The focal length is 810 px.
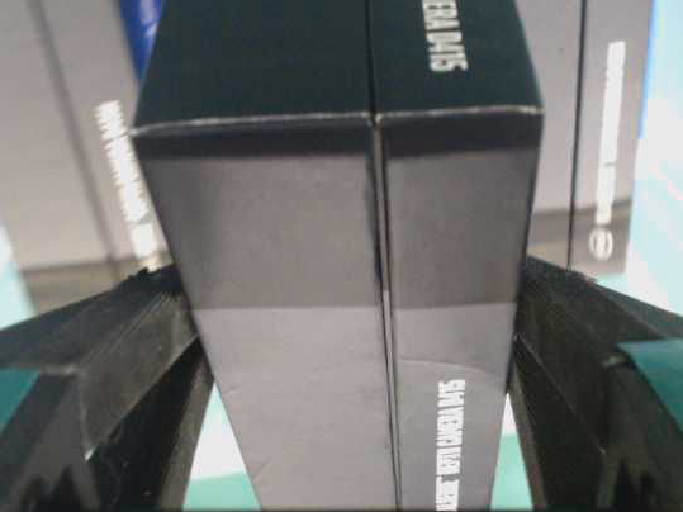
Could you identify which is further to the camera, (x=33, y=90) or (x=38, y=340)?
(x=33, y=90)

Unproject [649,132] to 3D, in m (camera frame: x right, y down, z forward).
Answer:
(0.136, -0.055, 0.353)

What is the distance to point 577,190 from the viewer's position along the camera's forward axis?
0.858 feet

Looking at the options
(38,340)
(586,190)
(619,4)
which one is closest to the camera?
(38,340)

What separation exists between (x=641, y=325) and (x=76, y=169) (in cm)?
18.4

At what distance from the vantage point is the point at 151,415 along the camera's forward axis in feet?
0.453

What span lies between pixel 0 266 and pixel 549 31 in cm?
23.8

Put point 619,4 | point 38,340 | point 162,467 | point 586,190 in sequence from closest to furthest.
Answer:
point 38,340
point 162,467
point 619,4
point 586,190

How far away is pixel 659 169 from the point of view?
1.130 feet

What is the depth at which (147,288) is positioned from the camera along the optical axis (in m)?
0.138

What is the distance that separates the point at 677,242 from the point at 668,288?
2.4 centimetres

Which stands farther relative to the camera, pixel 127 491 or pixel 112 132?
pixel 112 132

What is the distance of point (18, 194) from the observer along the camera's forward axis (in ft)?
0.810

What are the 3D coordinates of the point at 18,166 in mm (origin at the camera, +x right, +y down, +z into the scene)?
(-97, -27, 242)

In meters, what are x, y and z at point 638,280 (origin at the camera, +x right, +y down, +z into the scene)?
(0.113, 0.009, 0.307)

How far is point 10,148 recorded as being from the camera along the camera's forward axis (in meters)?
0.239

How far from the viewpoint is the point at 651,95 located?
345 millimetres

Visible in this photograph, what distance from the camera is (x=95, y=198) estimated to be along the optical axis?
9.87 inches

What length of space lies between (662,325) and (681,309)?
194 mm

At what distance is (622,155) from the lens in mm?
257

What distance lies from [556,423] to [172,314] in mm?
67

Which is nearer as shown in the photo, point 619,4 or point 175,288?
point 175,288

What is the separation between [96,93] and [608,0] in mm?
151
